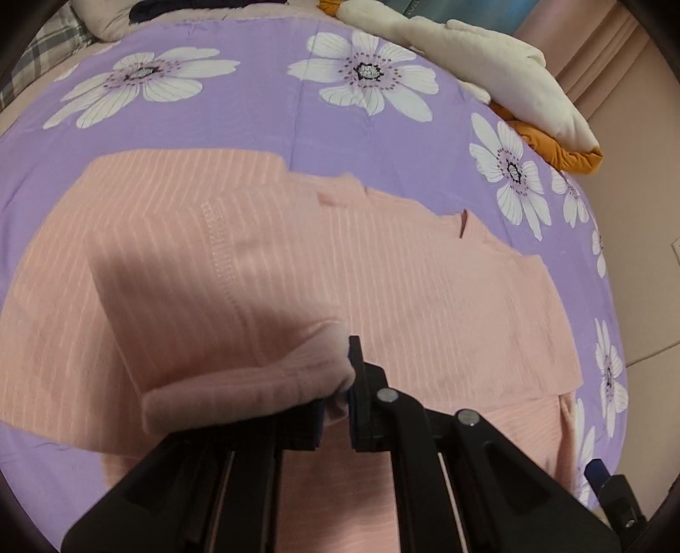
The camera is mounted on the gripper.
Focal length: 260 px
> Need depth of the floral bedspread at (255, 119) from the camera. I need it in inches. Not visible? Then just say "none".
7.5
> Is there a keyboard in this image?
No
